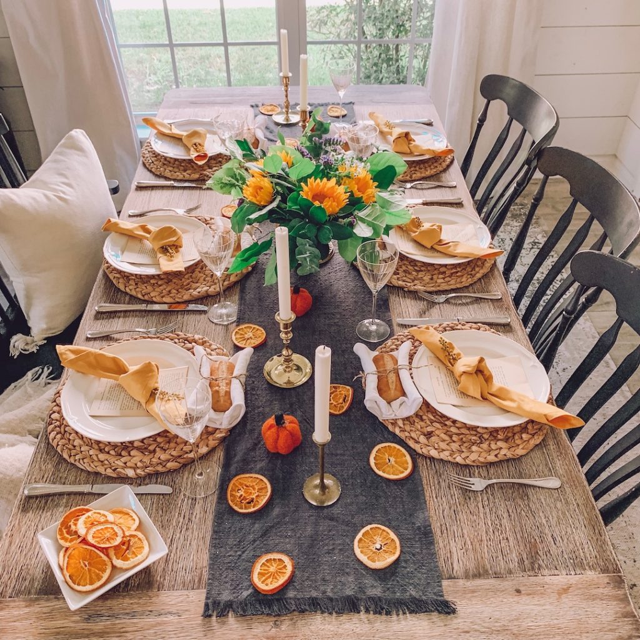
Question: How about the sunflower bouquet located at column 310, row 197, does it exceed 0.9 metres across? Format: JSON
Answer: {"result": false}

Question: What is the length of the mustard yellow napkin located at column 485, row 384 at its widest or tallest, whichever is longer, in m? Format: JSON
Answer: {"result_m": 0.37}

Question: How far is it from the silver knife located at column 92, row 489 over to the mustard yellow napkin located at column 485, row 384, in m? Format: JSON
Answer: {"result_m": 0.73}

